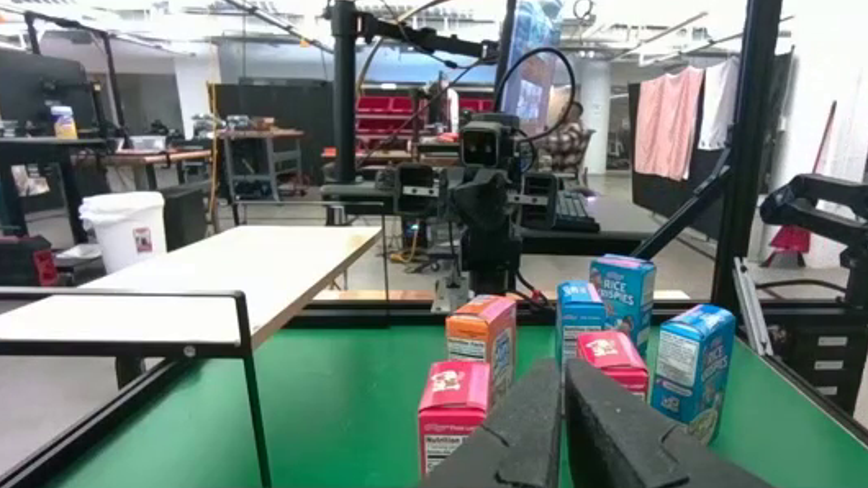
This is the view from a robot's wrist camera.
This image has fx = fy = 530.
Input: Tell me whether the red box at [605, 347] is left or right of the end effector.
Output: right
Input: Tell me whether the orange box at [482, 325] is left or right of the end effector.
Output: left
Input: Tell me whether the blue cereal box at [696, 338] is left or right of the end effector.
Output: right
Input: how much further forward from the gripper tips to the red box at [605, 347]
Spell it out.
Output: twenty-six centimetres
Input: How far does the camera sit from the orange box at [482, 325]? Spell it out.
Output: thirty-eight centimetres
Input: how far do the fingers have to go forward to get to the blue cereal box at [696, 338]
Spell it out.
Output: thirty centimetres
